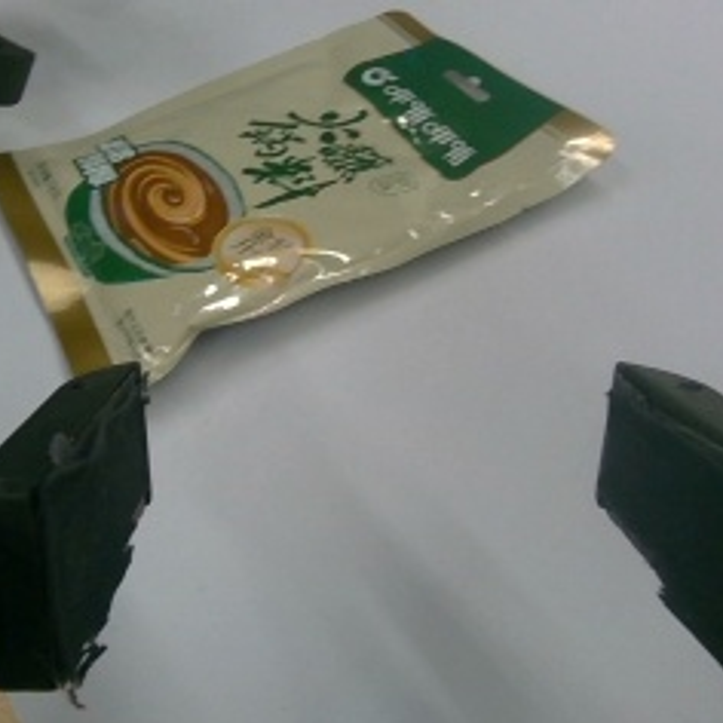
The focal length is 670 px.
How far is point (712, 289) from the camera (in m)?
0.201
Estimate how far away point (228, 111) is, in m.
0.247
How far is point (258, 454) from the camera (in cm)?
18.1
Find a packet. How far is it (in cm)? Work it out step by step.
Location: (359, 148)
Edges: (38, 283), (504, 73)
Size in the image = √((504 - 38)² + (283 - 73)²) = 511 px
True size ≈ 18.2 cm
Distance = focal length · true size / size in the image = 670 · 18.2 / 511 = 23.9 cm
